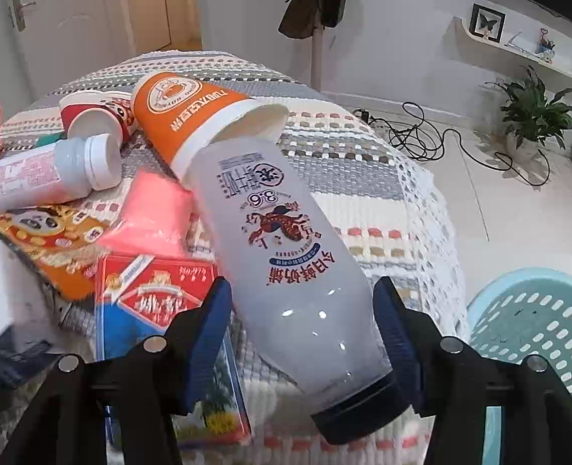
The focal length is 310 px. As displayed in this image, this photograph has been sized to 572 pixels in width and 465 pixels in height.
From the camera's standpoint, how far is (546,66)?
3.415 feet

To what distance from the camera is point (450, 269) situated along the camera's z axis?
176mm

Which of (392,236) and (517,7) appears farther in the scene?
(517,7)

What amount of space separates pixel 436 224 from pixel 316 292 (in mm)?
120

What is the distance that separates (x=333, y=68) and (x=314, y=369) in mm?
1752

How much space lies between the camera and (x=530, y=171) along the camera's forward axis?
1.353 meters

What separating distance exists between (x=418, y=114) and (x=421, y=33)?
50.0cm

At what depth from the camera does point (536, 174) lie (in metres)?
1.341

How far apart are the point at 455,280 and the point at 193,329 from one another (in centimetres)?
15.8

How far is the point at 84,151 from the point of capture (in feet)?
0.594

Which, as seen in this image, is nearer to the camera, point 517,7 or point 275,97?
point 275,97

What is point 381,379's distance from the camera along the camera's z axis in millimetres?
111

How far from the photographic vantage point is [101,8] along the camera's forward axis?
140.0 centimetres

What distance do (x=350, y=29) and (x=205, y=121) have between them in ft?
5.200

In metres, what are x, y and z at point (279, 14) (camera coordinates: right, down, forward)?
(-0.054, -1.169, 1.367)

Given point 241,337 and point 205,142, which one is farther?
point 205,142

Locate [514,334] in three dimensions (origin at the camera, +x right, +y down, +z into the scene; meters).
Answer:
(0.293, 0.140, 0.305)

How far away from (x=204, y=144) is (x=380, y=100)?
171.8 cm

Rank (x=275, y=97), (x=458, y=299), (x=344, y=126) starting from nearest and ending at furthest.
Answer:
1. (x=458, y=299)
2. (x=344, y=126)
3. (x=275, y=97)

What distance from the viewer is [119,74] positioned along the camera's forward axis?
350 millimetres

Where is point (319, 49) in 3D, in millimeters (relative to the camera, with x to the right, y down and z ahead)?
(153, -869, 1287)

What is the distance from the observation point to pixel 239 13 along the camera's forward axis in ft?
4.588

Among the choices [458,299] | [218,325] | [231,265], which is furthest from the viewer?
[458,299]
